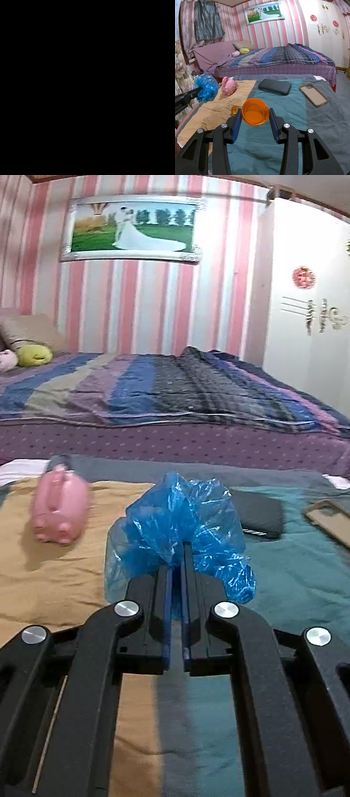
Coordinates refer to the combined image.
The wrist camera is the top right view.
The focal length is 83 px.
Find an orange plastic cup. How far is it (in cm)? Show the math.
Position in the image: (255, 111)
Endpoints: (241, 112), (269, 112)
Size in the image = 269 - 241 = 28 px
Real size ≈ 3.8 cm
Distance from the camera = focal length * real size / size in the image = 83 * 3.8 / 28 = 11.3 cm
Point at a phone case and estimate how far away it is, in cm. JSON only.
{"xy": [314, 94], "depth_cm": 27.9}
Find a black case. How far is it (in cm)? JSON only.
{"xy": [275, 86], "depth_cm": 37.5}
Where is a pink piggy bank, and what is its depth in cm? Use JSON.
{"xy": [229, 86], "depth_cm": 39.9}
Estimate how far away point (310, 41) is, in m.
1.49
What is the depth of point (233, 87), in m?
0.42
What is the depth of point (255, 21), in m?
2.15
